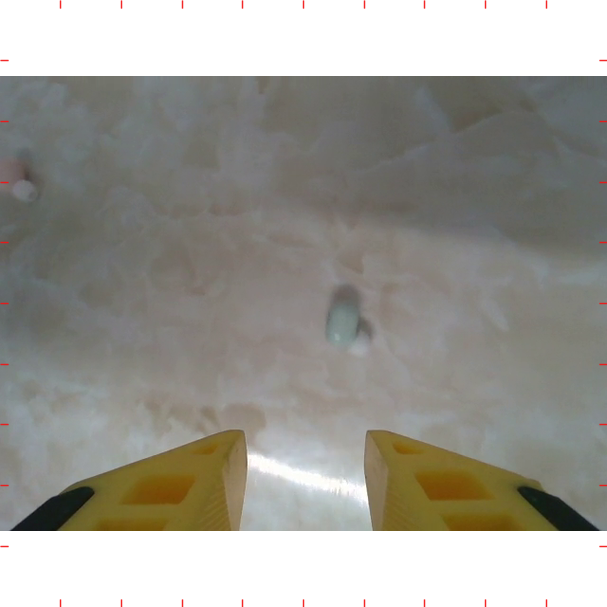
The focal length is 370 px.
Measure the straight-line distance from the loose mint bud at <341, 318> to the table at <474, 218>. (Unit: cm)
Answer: 7.4 centimetres
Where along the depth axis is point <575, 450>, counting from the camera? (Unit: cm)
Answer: 16.3 centimetres
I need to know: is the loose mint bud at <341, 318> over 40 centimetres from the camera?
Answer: no
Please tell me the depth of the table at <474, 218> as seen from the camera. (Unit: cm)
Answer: 16.5 centimetres
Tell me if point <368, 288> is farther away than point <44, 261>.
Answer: no
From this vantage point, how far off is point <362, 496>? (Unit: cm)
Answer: 19.1 centimetres
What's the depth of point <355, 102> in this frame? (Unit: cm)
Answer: 17.3 centimetres
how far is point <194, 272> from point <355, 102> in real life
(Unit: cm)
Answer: 11.8 centimetres
